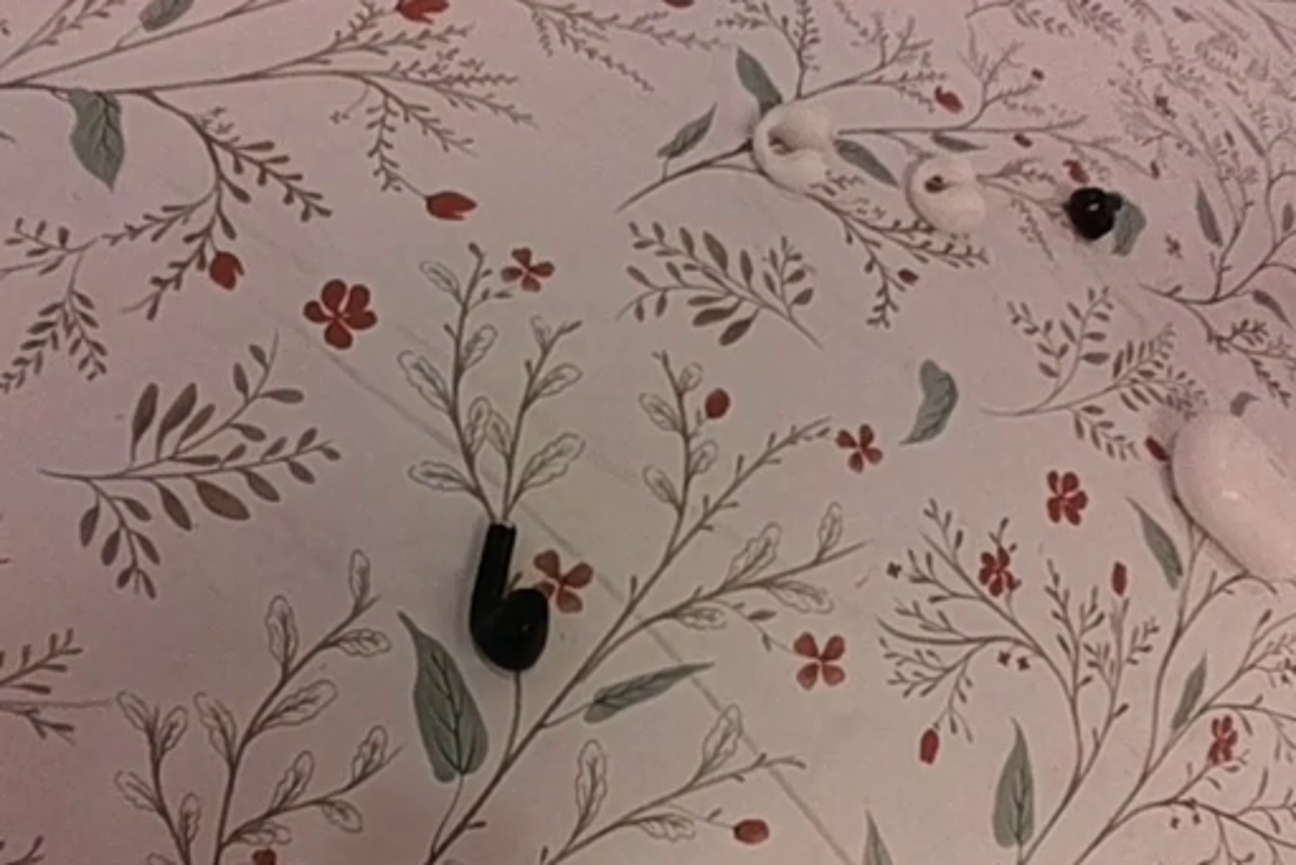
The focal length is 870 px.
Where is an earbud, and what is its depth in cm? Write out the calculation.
Pixel: (508, 617)
Endpoints: (509, 526), (509, 670)
Apparent size = 670 - 526 = 144 px
Real size: about 3.0 cm
Distance from the camera = focal length * real size / apparent size = 870 * 3.0 / 144 = 18.1 cm
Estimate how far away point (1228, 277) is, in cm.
27.7
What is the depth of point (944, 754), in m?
0.193
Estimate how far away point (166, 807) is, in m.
0.151
